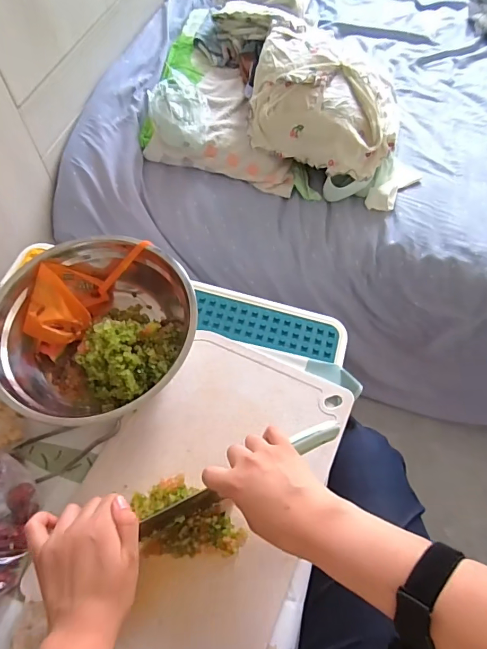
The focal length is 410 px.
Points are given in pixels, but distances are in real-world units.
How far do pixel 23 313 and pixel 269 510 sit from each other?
1.291 ft

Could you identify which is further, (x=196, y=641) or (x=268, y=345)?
(x=268, y=345)

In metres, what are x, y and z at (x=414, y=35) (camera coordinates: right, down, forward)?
(0.463, -0.786, 1.123)

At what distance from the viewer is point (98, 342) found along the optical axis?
0.521 metres

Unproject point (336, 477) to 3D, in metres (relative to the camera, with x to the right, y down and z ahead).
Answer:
(0.113, 0.186, 0.501)

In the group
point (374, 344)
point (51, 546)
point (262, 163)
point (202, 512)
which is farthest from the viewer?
point (374, 344)

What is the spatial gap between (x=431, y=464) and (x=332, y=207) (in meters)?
0.689

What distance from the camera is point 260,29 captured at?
2.862 feet

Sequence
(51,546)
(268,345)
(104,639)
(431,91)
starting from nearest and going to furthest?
(104,639) → (51,546) → (268,345) → (431,91)

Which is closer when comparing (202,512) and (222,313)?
(202,512)

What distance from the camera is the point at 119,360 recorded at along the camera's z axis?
0.509 meters

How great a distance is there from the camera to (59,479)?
480mm

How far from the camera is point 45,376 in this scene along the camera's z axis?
53.3 centimetres

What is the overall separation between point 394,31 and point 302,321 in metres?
1.018

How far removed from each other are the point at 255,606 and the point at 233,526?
3.06 inches

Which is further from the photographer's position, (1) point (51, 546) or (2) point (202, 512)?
(2) point (202, 512)

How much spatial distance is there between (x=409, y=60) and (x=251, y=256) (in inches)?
28.93

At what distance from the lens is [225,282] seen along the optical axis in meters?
0.852

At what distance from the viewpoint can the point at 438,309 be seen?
0.817m

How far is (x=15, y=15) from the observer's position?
1.978ft

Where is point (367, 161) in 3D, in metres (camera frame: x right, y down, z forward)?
(0.228, -0.298, 0.758)

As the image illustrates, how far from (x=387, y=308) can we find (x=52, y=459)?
65.9 centimetres

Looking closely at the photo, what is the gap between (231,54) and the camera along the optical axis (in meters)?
0.909
